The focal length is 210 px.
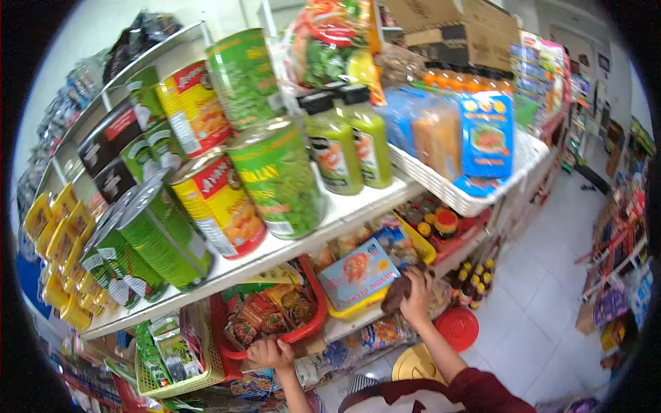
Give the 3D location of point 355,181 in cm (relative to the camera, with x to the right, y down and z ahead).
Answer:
(2.1, -3.1, 25.8)

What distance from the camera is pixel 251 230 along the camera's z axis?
0.22m

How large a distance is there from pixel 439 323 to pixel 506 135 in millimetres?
1189

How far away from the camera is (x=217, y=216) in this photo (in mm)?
185

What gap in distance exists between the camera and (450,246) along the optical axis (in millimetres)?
514

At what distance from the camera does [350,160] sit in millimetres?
240

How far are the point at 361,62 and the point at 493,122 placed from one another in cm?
22.8

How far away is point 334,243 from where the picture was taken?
0.57 m

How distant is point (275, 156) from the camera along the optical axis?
176 mm

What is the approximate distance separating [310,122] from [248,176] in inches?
3.70

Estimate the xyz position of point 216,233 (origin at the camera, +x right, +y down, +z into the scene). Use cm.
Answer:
(-12.6, 2.7, 19.5)

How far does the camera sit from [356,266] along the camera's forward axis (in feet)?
1.59

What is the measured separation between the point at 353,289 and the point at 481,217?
18.65 inches

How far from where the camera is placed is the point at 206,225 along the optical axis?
0.19 meters

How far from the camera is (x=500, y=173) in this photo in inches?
7.74

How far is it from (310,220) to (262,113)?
133mm

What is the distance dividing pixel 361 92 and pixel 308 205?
0.451 feet

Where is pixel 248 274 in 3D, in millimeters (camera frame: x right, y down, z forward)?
(-104, 77, 224)
